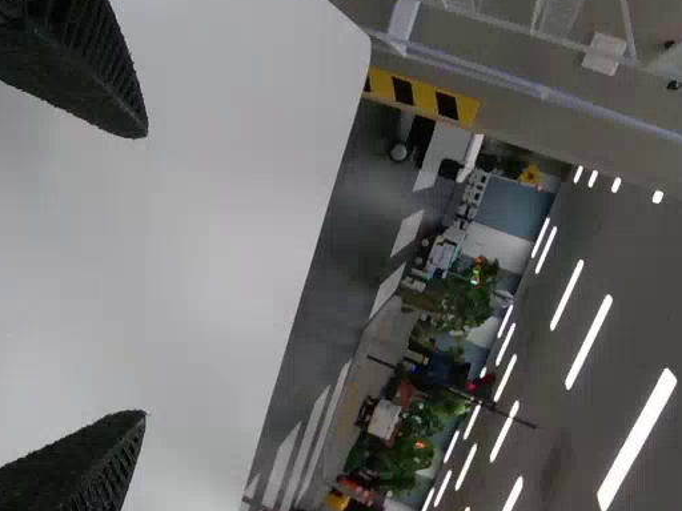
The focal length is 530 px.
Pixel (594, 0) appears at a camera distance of 1.85 m.
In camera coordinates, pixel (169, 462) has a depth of 0.48 m.
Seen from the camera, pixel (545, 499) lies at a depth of 5.59 m.
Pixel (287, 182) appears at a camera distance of 0.50 m.
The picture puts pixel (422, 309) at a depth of 9.06 m.
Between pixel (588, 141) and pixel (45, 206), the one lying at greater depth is pixel (588, 141).
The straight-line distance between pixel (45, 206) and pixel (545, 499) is 6.46 m.
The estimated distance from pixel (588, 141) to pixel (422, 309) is 7.29 m.
